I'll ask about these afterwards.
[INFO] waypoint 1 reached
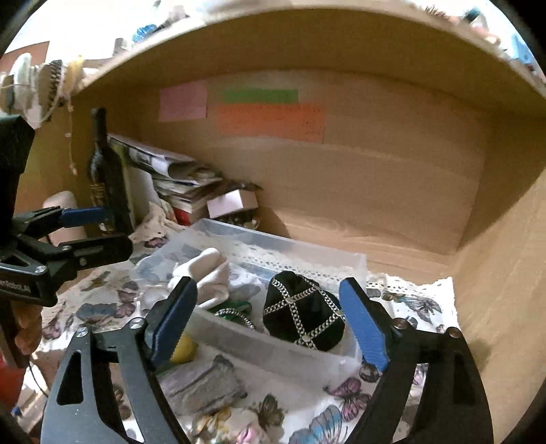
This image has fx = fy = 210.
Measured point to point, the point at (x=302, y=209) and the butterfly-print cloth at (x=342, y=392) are 320 mm apart.
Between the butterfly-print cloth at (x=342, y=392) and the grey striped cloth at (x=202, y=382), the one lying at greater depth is the butterfly-print cloth.
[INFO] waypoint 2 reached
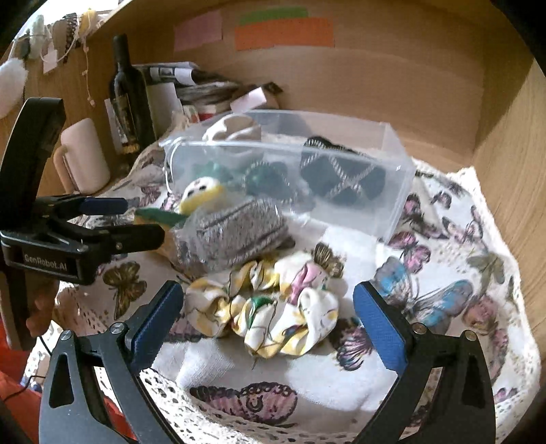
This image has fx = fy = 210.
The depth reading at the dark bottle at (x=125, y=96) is 250 mm.
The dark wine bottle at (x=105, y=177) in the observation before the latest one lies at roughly 275 mm from the camera.
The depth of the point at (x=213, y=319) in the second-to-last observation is 171 mm.
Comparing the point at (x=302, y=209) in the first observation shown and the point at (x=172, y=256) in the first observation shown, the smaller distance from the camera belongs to the point at (x=172, y=256) in the first observation shown.
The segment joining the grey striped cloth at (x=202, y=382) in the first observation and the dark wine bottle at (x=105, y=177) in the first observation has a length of 339 mm.
